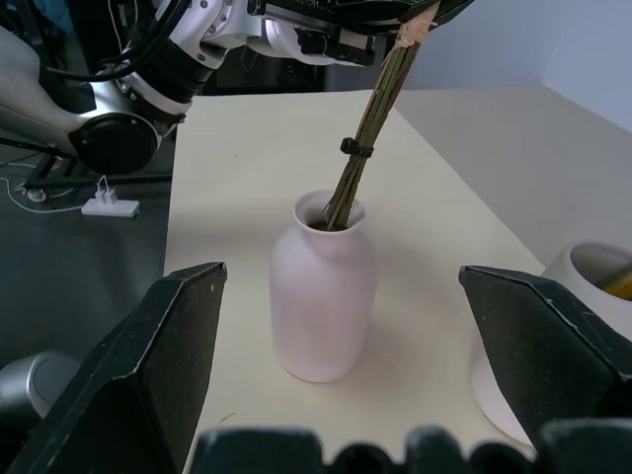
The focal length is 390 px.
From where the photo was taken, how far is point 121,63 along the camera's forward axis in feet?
1.00

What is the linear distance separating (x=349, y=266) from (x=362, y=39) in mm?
129

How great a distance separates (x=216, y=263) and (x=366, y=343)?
9.83 inches

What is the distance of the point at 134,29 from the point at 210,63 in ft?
0.20

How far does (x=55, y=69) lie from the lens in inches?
11.93

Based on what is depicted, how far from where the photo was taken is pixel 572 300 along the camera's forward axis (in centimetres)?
7.2

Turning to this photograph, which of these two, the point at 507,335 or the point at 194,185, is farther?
the point at 194,185

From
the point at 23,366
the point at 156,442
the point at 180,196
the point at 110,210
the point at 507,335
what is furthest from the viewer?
the point at 110,210

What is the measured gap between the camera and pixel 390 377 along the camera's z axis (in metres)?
0.30

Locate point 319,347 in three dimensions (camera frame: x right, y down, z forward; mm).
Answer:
(5, 78, 270)

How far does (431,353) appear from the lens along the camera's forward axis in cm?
32.1

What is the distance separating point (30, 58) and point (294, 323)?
0.27 metres

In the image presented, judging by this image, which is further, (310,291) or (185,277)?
(310,291)

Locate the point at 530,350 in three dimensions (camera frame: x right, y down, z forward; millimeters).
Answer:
(42, 22, 75)

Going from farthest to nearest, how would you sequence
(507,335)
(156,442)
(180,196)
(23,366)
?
(180,196)
(23,366)
(507,335)
(156,442)

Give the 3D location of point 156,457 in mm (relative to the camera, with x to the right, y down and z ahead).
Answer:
(-26, 37, 64)

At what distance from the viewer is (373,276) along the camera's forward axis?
10.07 inches

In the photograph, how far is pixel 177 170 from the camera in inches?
20.88

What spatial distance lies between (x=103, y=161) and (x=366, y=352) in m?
0.28

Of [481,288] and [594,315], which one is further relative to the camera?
[481,288]

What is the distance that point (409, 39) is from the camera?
0.17m

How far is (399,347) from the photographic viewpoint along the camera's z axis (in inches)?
12.79

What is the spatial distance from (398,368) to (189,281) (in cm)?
26.7
